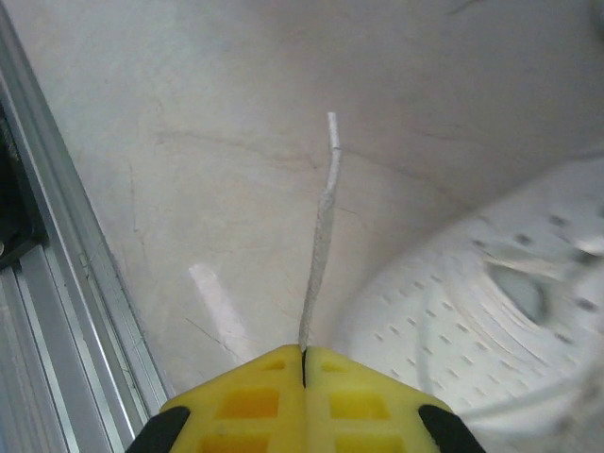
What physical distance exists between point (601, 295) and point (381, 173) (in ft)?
0.409

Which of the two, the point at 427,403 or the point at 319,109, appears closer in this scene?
the point at 427,403

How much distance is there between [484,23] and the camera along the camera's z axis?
0.747ft

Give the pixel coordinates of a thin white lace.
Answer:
(322, 226)

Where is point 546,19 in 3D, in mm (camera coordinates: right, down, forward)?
(148, -124, 218)

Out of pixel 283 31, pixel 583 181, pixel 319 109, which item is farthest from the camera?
pixel 283 31

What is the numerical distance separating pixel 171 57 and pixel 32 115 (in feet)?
0.443

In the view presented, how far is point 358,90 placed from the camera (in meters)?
0.240

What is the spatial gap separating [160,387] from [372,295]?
0.147m

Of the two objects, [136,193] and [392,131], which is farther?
[136,193]

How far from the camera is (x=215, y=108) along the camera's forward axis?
265 mm

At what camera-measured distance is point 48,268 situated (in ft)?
0.881

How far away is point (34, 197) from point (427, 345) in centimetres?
30.4

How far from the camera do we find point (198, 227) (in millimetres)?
246

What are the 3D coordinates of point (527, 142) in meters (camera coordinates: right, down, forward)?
(0.128, -0.047, 0.205)

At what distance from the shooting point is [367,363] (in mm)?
153

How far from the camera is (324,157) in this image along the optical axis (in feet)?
0.769

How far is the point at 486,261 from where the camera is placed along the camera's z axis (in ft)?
0.429
